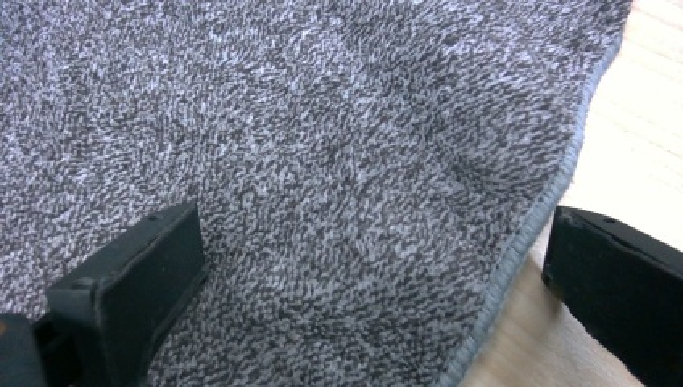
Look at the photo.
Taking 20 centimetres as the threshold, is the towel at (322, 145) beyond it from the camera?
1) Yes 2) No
2
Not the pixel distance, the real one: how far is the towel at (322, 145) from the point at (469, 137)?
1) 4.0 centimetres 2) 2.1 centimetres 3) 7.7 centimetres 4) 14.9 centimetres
1
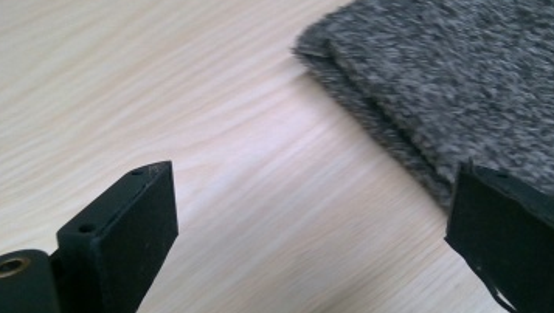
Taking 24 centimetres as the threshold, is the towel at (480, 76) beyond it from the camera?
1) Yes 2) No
2
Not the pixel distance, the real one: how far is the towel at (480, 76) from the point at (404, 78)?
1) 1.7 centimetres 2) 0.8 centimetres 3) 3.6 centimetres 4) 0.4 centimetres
3
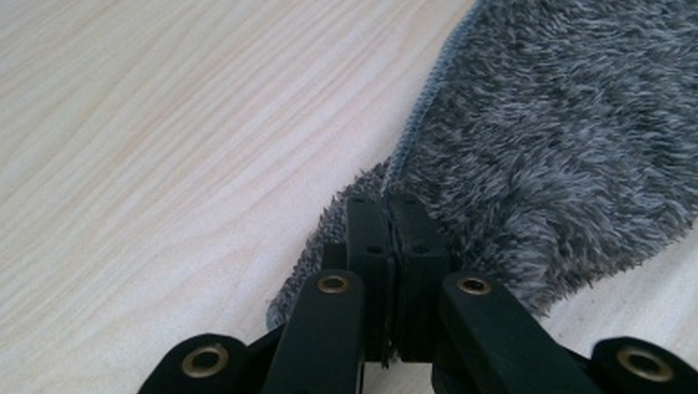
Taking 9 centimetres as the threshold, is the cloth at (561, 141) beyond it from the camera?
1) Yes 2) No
1
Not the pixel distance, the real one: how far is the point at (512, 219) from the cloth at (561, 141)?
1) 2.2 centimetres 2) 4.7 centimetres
2
